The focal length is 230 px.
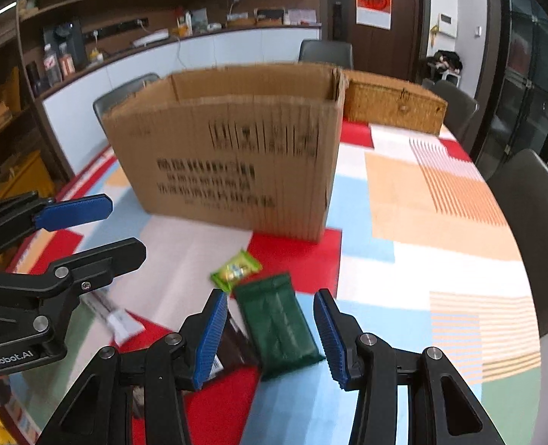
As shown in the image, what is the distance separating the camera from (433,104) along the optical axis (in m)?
0.390

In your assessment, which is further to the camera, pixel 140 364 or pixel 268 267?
pixel 268 267

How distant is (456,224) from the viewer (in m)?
0.253

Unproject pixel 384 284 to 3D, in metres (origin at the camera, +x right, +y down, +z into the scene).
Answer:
(0.109, 0.060, 0.206)

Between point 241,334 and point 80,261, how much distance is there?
0.434ft

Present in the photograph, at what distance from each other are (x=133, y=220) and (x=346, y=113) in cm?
46.6

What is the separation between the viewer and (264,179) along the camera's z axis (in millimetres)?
192

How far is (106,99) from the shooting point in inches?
24.94

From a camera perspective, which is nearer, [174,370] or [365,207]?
[174,370]

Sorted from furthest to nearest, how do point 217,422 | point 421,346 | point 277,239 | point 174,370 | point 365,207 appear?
point 365,207, point 277,239, point 421,346, point 217,422, point 174,370

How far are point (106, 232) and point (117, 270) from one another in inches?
9.18

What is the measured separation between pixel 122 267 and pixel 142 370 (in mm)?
59

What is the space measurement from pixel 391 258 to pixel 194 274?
0.206 meters

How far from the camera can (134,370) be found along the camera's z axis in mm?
58

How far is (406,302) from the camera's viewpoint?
7.51 inches

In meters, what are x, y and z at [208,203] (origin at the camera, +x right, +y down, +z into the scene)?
(-0.067, -0.020, 0.236)

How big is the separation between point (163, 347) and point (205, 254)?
0.580ft

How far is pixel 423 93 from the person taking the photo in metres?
0.396

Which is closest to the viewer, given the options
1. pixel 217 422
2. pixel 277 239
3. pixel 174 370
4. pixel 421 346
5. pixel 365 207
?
pixel 174 370

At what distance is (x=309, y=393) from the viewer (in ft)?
0.474

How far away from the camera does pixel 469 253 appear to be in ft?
0.723

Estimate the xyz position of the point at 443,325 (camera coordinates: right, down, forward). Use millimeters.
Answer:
(166, 98, 168)

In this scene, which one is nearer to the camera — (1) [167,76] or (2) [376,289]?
(2) [376,289]
